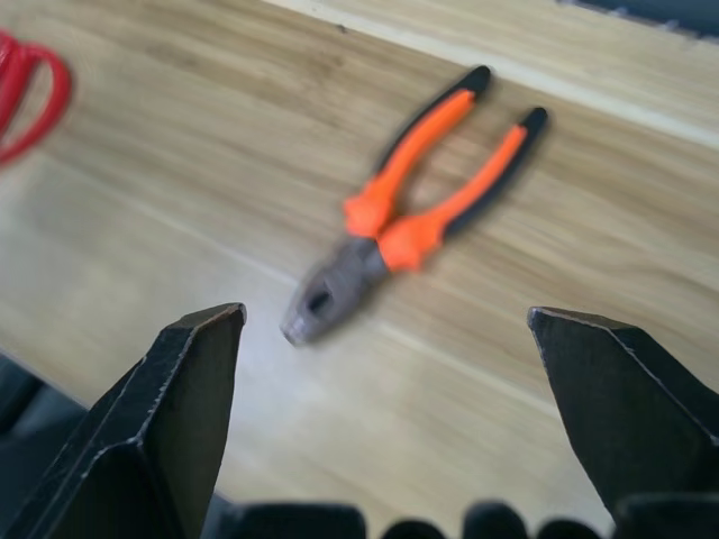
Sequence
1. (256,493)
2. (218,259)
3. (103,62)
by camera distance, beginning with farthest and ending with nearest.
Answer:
(103,62) → (218,259) → (256,493)

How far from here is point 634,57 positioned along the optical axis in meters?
0.22

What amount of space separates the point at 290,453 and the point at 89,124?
0.698 ft

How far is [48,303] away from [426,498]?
0.20m

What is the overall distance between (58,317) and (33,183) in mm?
82

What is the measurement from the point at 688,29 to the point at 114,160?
0.30 metres

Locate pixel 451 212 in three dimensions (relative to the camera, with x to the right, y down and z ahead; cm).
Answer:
(4.3, -2.5, 19.8)

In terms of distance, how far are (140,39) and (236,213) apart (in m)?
0.14

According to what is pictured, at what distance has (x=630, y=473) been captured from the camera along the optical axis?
71 mm

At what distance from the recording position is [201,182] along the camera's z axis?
0.23 metres

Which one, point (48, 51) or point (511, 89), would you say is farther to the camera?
point (48, 51)

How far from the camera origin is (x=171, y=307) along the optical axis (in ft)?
0.70

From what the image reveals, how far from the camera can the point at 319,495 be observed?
18.5cm

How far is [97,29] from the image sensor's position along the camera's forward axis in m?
0.27

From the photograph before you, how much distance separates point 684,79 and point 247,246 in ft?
0.75

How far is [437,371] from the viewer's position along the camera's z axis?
0.19 m

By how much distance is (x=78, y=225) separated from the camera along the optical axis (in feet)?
0.77

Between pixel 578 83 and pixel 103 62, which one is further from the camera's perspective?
pixel 103 62

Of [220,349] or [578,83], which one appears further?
[578,83]

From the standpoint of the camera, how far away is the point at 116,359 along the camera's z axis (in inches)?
8.32

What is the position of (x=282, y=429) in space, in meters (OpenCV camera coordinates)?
(-0.032, 0.071, 0.193)

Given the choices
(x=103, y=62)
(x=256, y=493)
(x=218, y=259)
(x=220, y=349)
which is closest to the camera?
(x=220, y=349)

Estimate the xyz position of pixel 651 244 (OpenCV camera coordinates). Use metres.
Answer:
(0.131, -0.011, 0.195)
